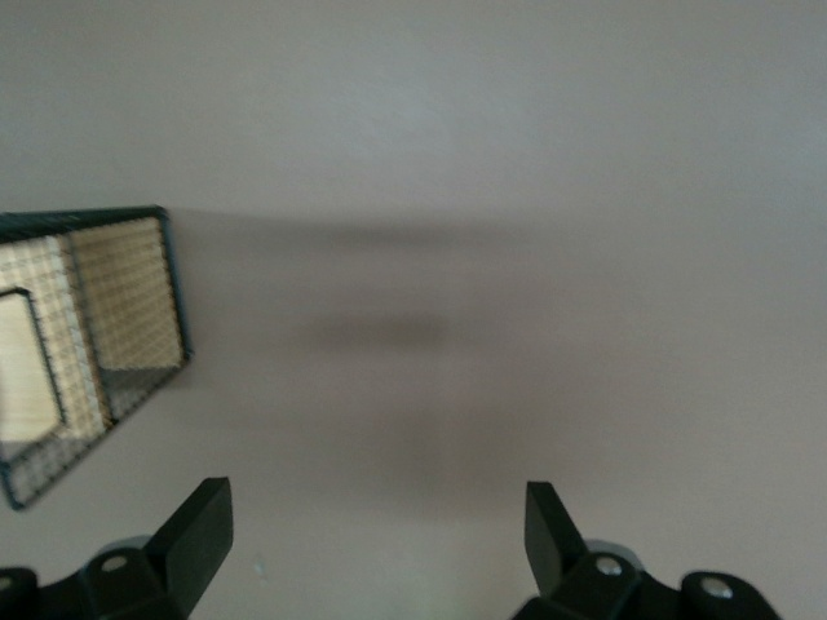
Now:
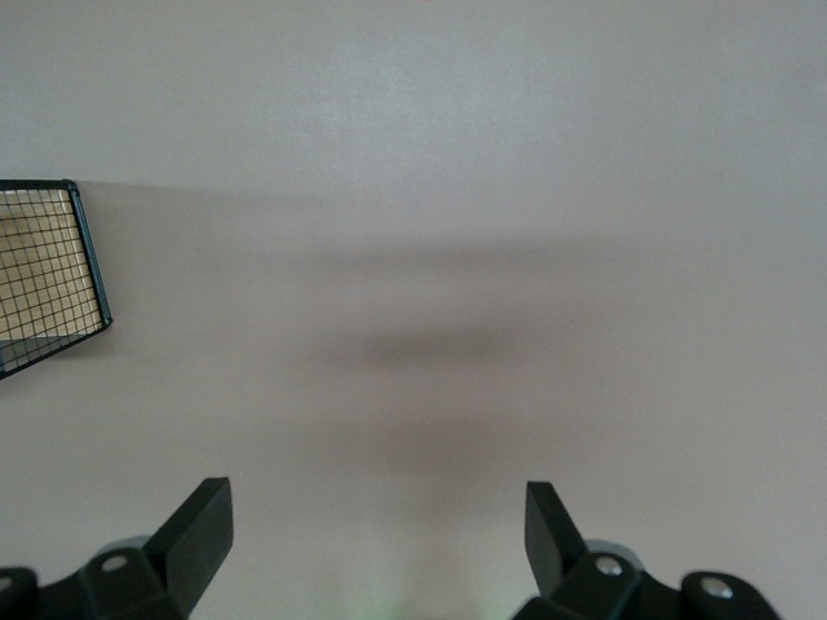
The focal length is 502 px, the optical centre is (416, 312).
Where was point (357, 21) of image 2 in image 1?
[476, 54]
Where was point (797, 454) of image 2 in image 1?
out of view
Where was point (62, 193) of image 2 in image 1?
[154, 221]
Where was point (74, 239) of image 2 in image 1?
[162, 270]
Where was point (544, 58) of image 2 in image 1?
[661, 101]
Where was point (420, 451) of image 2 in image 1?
[502, 483]
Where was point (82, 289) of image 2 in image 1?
[167, 321]
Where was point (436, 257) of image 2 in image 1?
[536, 294]
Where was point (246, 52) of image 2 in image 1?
[358, 81]
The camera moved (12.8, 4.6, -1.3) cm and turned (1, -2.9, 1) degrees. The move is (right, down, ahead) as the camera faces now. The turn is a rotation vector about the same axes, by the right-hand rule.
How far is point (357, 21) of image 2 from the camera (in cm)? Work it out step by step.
Same point in image 1: (476, 54)
Lens distortion: small
With the camera's turn undone = (476, 54) rotated by (-1, 2.9, -1) degrees = (497, 62)
Disparity in x = 497 - 357 = 140 px
Pixels from centre = 497 - 416 = 81 px
Depth = (focal length * move right - pixels from centre * move ahead) / disparity = (502 * 12.8 - 81 * (-1.3)) / 140 = (6425.6 - (-105.3)) / 140 = 6530.9 / 140 = 46.6 cm
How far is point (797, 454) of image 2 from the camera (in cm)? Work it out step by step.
Same point in image 1: out of view, so can't triangulate
Estimated depth: about 58.1 cm
